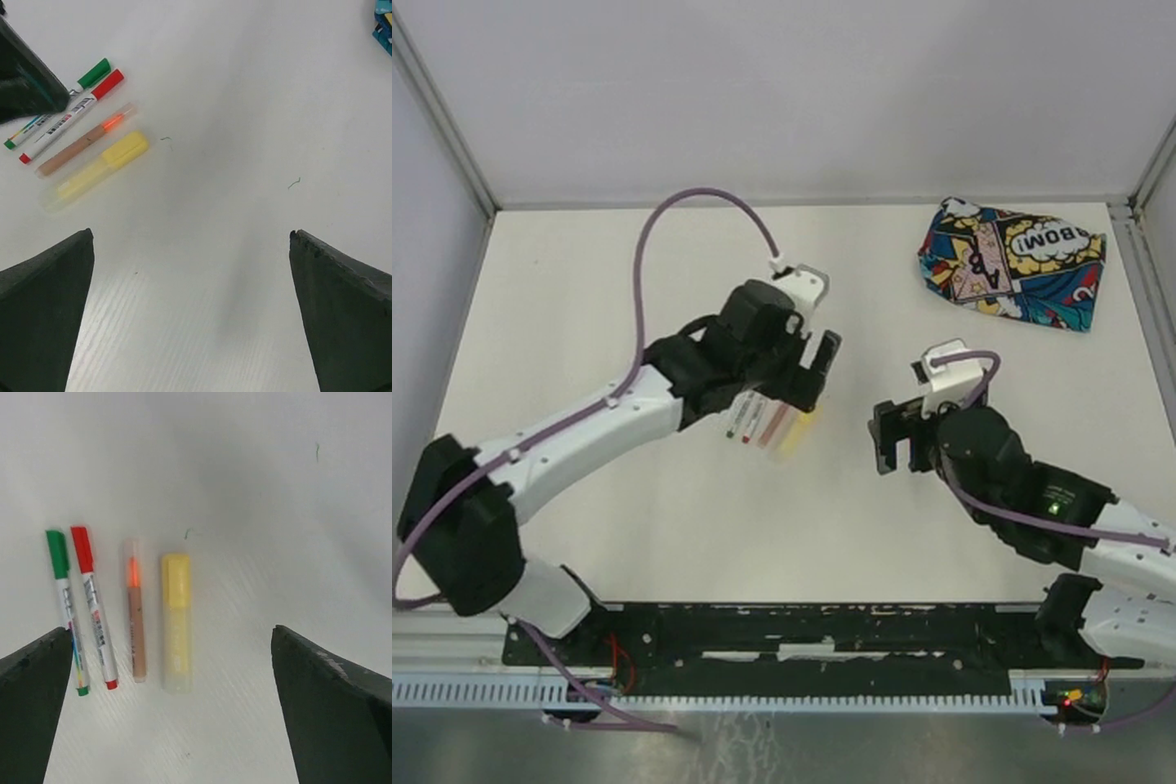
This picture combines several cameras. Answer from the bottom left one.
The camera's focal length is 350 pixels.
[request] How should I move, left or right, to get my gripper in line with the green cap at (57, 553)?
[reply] left
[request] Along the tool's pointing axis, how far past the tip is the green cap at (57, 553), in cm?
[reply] 12.8 cm
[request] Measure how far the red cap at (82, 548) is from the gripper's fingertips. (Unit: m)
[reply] 0.168 m
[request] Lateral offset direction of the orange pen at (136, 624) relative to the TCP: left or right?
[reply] left
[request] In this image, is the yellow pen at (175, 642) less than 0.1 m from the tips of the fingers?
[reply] no
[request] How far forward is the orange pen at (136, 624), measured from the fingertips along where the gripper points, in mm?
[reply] 84 mm
